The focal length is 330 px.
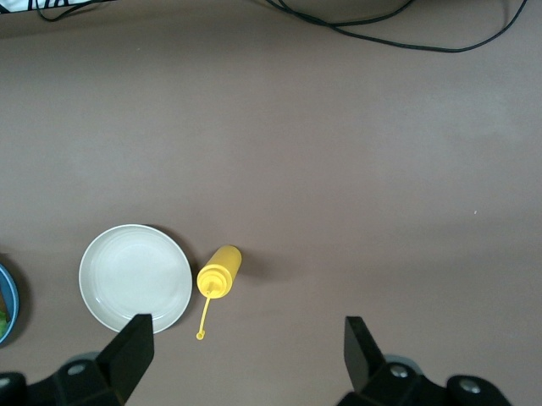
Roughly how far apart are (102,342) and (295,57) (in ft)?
2.025

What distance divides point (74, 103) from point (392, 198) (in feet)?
1.891

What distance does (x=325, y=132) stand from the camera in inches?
22.06

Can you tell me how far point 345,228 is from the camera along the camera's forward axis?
573mm

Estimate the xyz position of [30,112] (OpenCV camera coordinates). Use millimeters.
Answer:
(-424, -162, 568)

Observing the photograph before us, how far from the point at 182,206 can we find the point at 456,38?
54.6 centimetres

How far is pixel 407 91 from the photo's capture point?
552mm

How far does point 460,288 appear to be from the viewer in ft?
1.897

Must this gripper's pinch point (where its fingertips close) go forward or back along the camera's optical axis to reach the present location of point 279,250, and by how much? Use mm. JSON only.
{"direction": "forward", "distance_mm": 416}

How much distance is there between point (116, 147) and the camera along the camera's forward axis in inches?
22.47

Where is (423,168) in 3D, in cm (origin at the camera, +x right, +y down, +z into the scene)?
(25.8, -6.2, 56.2)

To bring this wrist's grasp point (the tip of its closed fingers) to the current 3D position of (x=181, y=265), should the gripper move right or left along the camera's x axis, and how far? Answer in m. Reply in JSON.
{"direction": "left", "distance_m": 0.150}

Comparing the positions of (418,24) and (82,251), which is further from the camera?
(82,251)

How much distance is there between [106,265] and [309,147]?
1.362 feet

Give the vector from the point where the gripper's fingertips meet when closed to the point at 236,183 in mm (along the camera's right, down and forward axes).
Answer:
(-53, -96, 408)

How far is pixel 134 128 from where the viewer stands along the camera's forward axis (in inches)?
22.32

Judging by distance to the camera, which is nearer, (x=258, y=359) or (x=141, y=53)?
(x=141, y=53)

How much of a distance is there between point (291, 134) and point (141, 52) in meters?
0.292

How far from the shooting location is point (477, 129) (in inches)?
21.83

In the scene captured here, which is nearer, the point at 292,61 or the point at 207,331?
the point at 292,61

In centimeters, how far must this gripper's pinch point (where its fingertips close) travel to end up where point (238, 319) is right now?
45.7

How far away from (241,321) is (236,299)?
42 millimetres

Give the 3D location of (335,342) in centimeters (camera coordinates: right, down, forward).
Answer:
(11.4, 25.1, 59.2)

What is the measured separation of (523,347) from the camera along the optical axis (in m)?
0.584

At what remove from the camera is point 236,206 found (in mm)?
575
